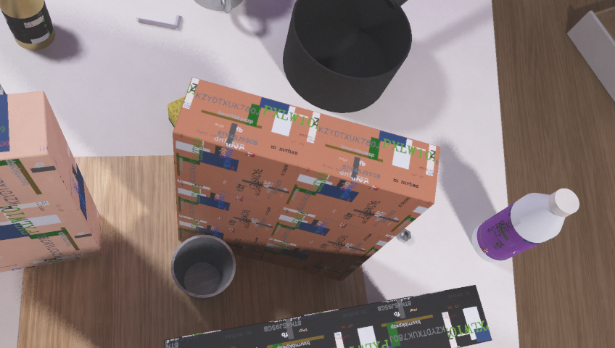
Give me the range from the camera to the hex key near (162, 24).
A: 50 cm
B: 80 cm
B
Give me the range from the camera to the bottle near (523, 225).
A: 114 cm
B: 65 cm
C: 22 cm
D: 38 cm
B
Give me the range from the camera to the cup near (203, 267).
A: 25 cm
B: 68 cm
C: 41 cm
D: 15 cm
B
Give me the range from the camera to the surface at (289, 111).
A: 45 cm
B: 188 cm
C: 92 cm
A
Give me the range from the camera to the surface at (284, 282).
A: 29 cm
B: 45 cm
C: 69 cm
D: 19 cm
C
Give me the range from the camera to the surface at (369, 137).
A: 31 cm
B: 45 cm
B
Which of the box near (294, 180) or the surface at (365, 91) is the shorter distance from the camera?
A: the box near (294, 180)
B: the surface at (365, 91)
A
